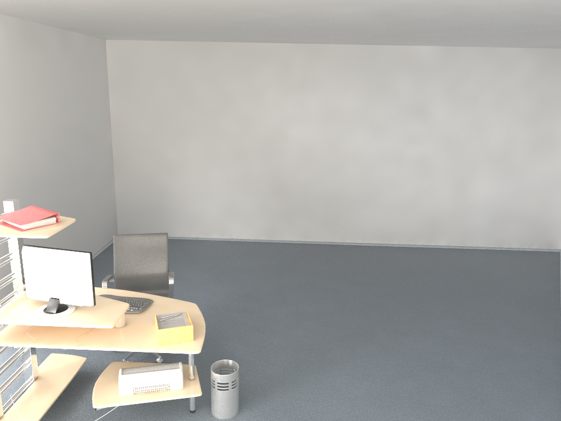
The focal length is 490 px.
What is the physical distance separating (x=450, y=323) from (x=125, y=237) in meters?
3.42

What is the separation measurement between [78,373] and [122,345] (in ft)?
4.15

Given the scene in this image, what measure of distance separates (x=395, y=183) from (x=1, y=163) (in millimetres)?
5202

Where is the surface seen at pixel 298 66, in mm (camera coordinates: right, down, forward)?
(258, -2092, 7039)

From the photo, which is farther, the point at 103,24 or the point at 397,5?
the point at 103,24

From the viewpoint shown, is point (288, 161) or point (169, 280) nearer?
point (169, 280)

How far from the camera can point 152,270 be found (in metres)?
4.44

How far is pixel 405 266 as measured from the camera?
266 inches

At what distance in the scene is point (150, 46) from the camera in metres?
7.05

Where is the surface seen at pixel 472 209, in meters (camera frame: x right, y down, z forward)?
(2.95, -0.02, 7.45)

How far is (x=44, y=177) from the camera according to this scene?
5469 millimetres

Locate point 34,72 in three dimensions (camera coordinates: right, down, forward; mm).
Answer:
(-2630, -1471, 5188)

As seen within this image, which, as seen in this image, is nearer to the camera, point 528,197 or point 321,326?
point 321,326

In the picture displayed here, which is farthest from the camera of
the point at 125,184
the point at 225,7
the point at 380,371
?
the point at 125,184

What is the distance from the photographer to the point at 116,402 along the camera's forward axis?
330 centimetres

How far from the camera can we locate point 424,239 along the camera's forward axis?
7.60 meters

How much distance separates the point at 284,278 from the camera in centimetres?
623

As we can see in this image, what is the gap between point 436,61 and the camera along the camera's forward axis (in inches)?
274

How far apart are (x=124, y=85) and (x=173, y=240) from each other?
96.5 inches

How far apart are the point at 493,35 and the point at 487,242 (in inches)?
133

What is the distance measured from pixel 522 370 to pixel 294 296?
8.11 feet

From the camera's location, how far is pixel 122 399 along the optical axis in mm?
3332

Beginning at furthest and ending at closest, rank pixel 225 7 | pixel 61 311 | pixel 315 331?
pixel 315 331 > pixel 225 7 > pixel 61 311
